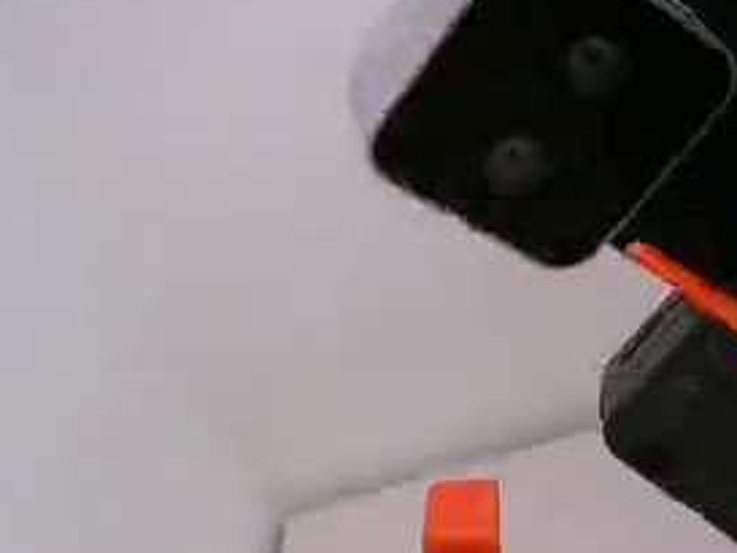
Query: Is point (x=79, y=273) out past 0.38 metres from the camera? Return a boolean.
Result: true
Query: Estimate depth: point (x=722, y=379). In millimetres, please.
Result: roughly 158 millimetres
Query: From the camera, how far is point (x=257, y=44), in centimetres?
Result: roughly 91 centimetres
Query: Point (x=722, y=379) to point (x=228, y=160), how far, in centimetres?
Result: roughly 82 centimetres
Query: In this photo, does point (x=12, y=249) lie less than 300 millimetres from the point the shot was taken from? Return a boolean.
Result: false
